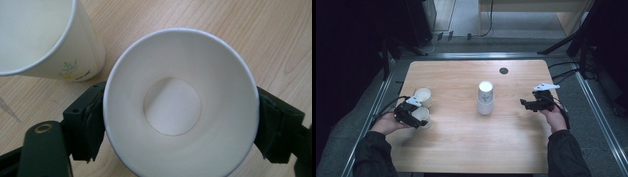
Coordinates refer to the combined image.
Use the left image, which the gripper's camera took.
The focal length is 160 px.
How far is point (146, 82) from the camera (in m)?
0.125
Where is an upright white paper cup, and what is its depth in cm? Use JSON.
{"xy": [180, 110], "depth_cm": 14.0}
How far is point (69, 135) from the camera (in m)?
0.066
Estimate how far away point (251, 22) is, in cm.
16.1
